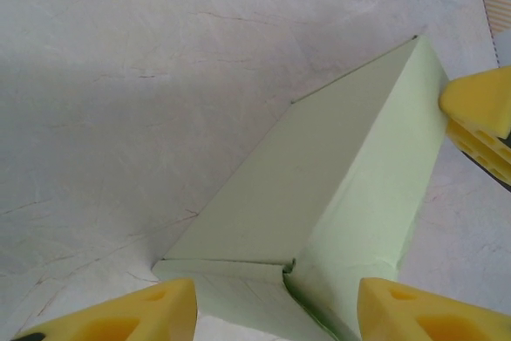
Looking at this photo, what's the depth of the green paper box seen at (331, 201)?
About 4.2 in.
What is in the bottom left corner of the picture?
A yellow gripper finger
Give me the side offset to the green paper box seen at (331, 201), measured from the fingertips.
For the green paper box seen at (331, 201): 0.7 in right.
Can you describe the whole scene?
A pale green box lies at an angle on a light grey, marble-like surface with fine cracks or veins. Yellow gripper parts reach into view from the bottom corners and the right edge.
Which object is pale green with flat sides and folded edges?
A cardboard box
How far vertically does the green paper box seen at (331, 201) sit from the gripper's forward line, in the gripper's own frame?
0.6 in up relative to the gripper axis.
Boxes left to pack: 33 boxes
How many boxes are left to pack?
There are 33 boxes left to pack.
